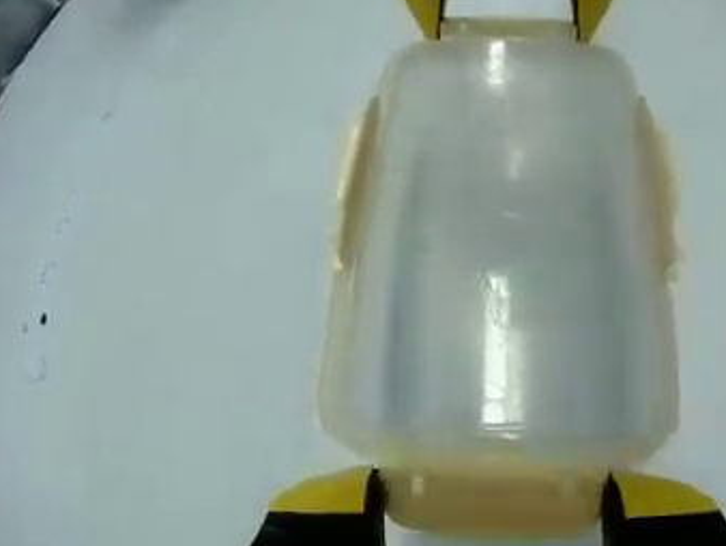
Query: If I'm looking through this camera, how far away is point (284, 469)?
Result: 0.213 meters.
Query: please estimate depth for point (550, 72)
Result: 0.186 meters.
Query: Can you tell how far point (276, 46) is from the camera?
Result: 0.351 meters.
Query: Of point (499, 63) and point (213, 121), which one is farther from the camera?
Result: Point (213, 121).
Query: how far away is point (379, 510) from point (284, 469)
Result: 0.129 meters.
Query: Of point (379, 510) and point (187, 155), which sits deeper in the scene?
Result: Point (187, 155).
